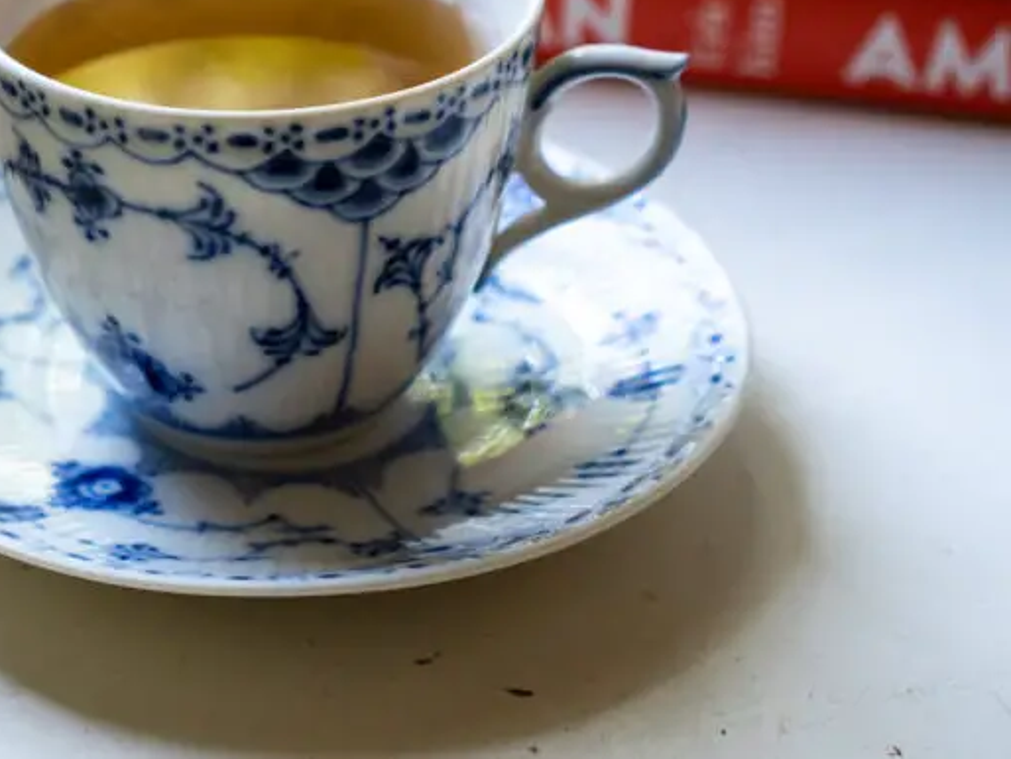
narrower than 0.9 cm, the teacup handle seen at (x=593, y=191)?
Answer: Nope.
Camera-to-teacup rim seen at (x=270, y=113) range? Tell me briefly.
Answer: It's about 33.0 cm away.
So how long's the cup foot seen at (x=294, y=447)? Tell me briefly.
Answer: Maybe 4.1 cm.
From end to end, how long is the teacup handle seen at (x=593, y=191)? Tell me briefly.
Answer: Roughly 4.3 cm.
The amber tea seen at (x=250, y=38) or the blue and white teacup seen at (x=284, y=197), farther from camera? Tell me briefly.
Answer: Looks like the amber tea.
